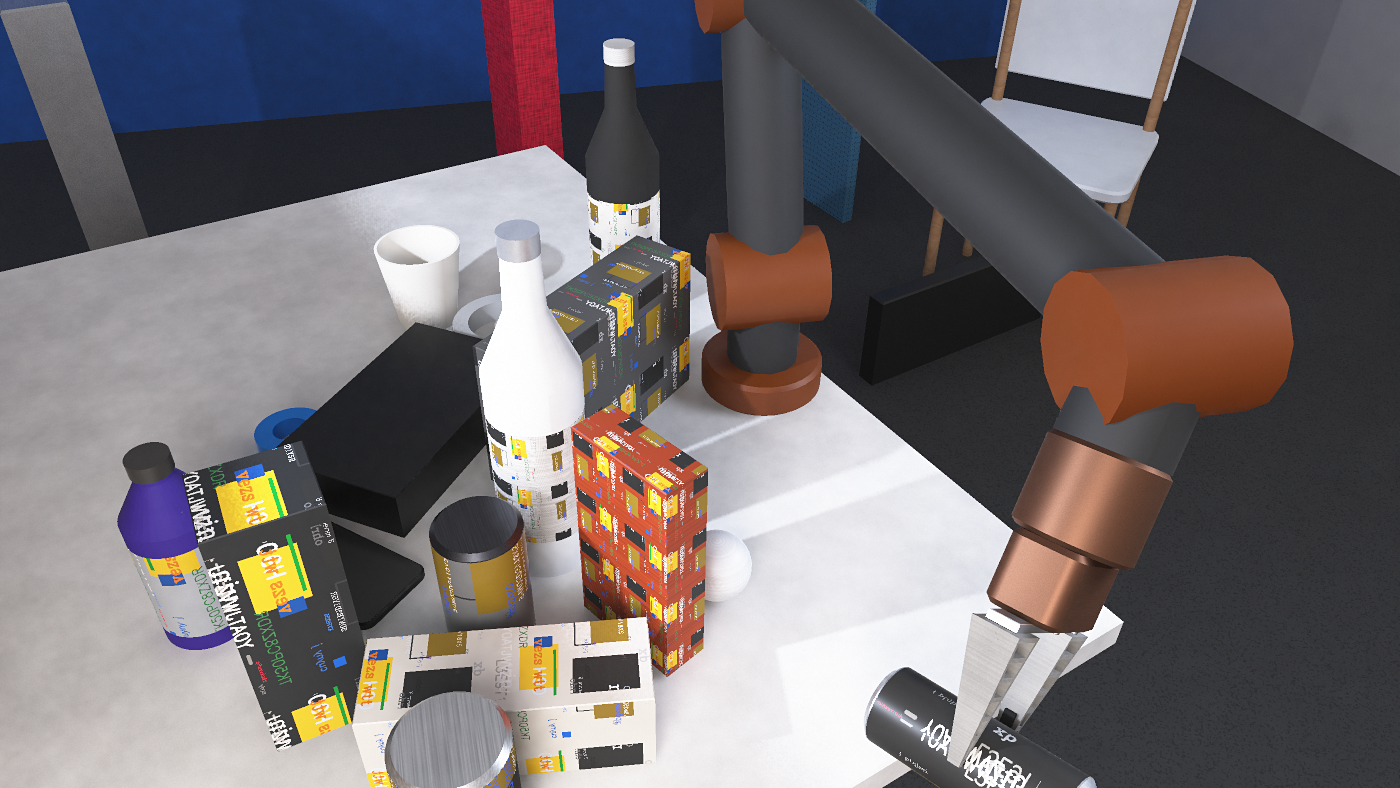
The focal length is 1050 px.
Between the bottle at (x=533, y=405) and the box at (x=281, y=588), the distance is 20.7 centimeters.
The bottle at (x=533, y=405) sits 75.6 centimeters from the camera.
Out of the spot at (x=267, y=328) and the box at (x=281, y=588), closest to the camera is the box at (x=281, y=588).
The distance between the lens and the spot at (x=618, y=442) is 71.4 centimeters.
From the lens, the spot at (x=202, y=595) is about 77.1 centimeters away.
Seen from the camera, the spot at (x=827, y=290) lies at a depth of 97.7 centimeters.
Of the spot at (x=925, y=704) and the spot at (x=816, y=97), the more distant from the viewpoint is the spot at (x=816, y=97).
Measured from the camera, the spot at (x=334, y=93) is 368.2 centimeters away.
